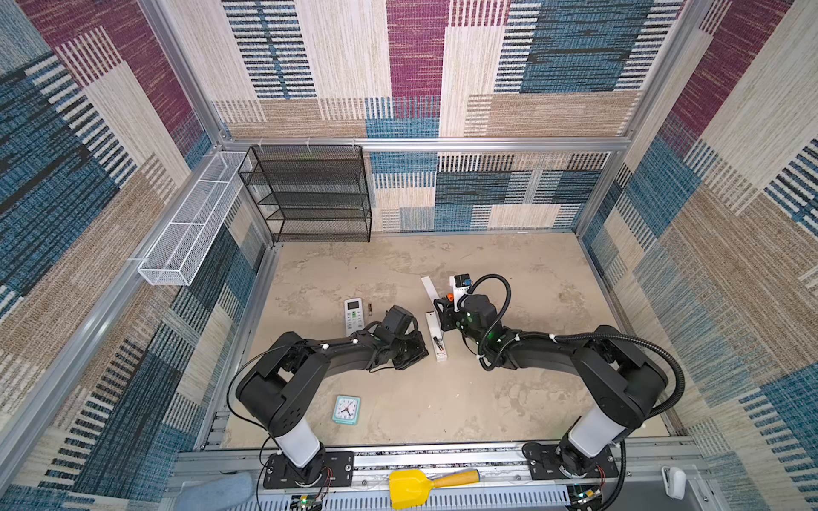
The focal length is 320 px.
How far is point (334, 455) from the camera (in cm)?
75.9
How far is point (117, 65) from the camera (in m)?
0.631
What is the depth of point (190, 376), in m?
0.817
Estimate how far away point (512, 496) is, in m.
0.717
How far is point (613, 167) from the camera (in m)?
1.053
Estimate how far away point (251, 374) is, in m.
0.484
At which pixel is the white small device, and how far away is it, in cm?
(675, 480), 70.4 cm
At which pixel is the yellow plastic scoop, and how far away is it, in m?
(409, 489), 0.712 m
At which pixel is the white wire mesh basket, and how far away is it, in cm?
(174, 260), 70.9 cm
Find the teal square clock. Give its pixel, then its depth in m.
(346, 408), 0.816 m
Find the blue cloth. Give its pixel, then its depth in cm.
(217, 492), 68.5 cm
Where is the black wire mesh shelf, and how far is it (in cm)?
(304, 193), 112.9 cm
